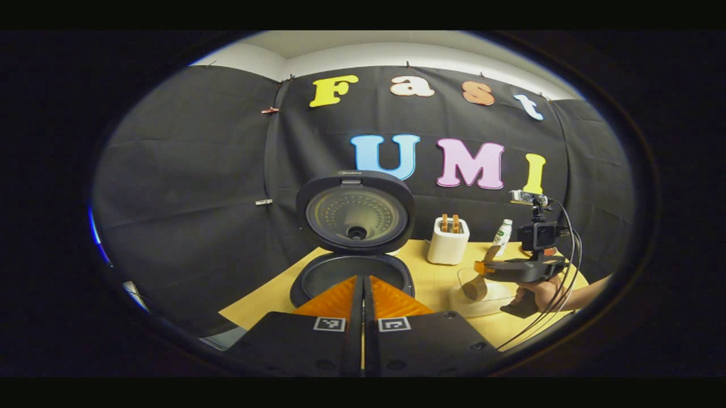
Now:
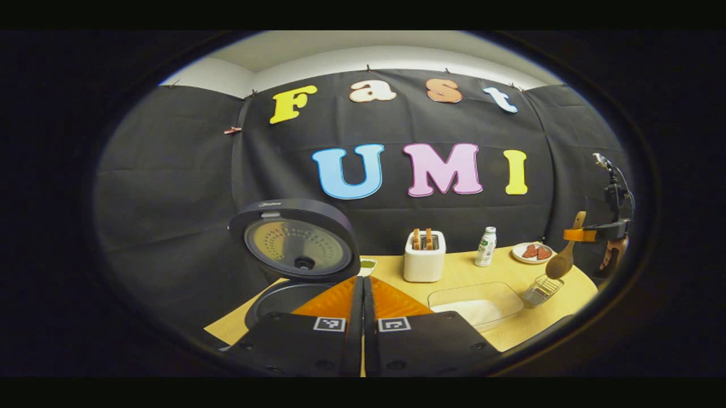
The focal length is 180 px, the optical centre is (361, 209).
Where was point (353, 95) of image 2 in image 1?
[393, 88]
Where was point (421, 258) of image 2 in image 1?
[447, 240]
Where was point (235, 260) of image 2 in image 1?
[259, 236]
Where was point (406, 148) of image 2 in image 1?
[440, 142]
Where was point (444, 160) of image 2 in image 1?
[473, 156]
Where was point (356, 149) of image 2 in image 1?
[394, 138]
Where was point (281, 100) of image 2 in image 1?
[321, 85]
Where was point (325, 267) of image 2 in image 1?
[375, 238]
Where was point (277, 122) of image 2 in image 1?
[317, 105]
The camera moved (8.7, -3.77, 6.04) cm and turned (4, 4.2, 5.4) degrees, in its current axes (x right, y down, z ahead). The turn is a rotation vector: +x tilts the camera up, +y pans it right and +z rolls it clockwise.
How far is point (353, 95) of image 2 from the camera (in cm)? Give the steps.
Same point in image 1: (393, 88)
Lens distortion: too large to triangulate
Depth by eye ≈ 72.7 cm
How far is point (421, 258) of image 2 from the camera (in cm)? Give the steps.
Same point in image 1: (447, 240)
Lens distortion: too large to triangulate
Depth by eye ≈ 52.6 cm
